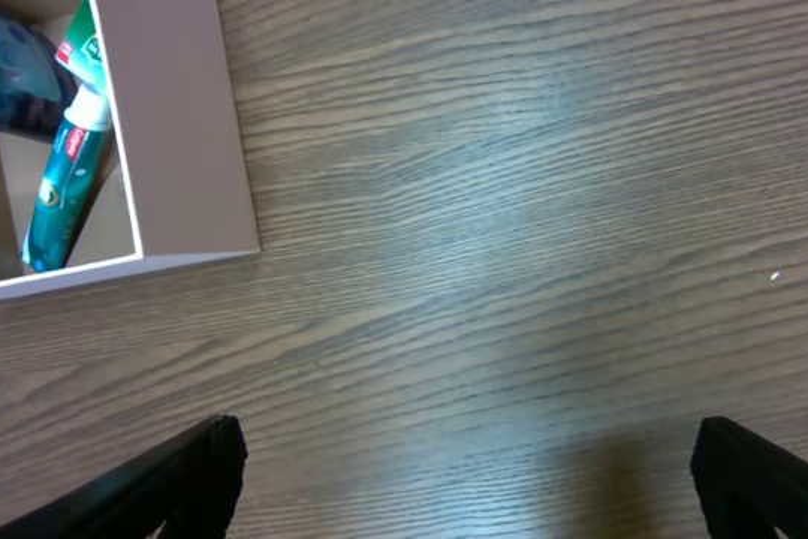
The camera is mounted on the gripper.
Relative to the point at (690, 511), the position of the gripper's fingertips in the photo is higher.
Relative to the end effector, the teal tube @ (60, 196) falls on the left.
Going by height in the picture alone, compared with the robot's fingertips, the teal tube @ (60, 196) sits higher.
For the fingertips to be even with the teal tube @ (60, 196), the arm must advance 22.6 cm.
